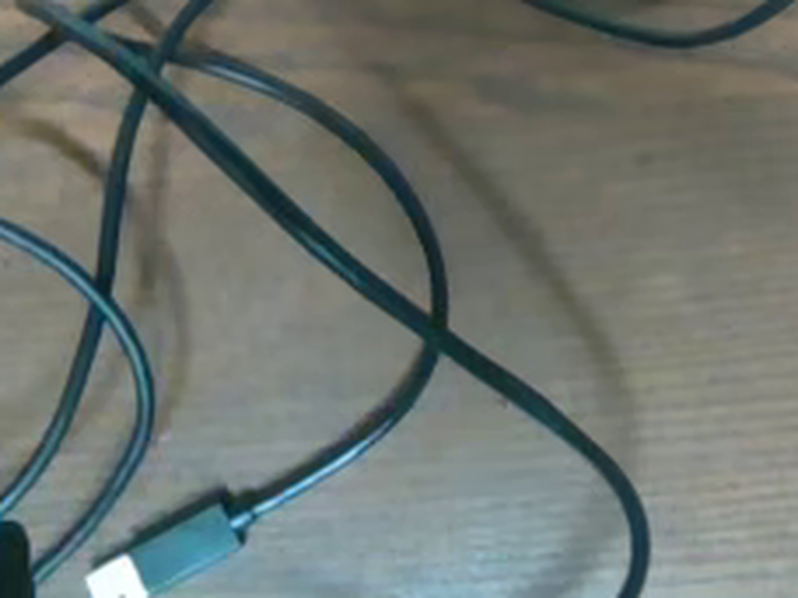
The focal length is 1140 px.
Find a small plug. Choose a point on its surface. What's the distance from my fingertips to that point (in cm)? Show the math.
Where the fingertips would meet: at (504, 578), depth ≈ 9.5 cm
Small plug: at (194, 540), depth ≈ 29.6 cm
Forward = object depth − fingertip depth = 29.6 − 9.5 = 20.1 cm
Right of the fingertips ≈ -8.3 cm
Down from the fingertips ≈ 6.1 cm
Distance = √(forward² + right² + down²) = √(20.1² + (-8.3)² + 6.1²) = 22.6 cm
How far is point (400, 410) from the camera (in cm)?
31.1
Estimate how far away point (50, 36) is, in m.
0.330
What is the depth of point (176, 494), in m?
0.305
